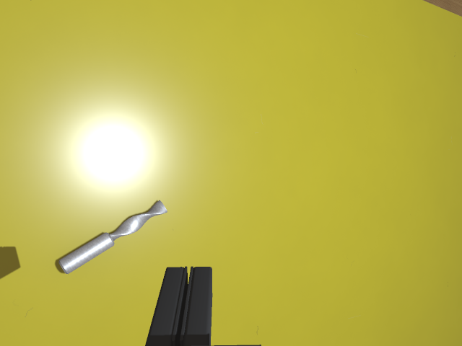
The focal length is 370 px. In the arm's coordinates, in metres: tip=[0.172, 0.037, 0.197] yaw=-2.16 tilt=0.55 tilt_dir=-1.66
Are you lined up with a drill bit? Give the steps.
Drill bit: at (108, 239)
Going straight down, the gripper lands at: (94, 216)
Offset right in the image ≈ 0.007 m
Offset up in the image ≈ -0.016 m
Image right, in the arm's axes = (cos(yaw), sin(yaw)) = (cos(-2.16), sin(-2.16)) = (-0.556, -0.831)
Image up, in the arm's axes = (-sin(yaw), cos(yaw)) = (0.831, -0.556)
Move = offset right · image right + offset up · image up = 0.007 · (-0.556, -0.831) + (-0.016) · (0.831, -0.556) = (-0.017, 0.003) m
Target = tip + move = (0.172, 0.037) + (-0.017, 0.003) = (0.155, 0.040) m
Distance to move = √((-0.017)² + 0.003²) = 0.017 m
Lined up (within 0.02 m)? 0.017 < 0.02, so yes
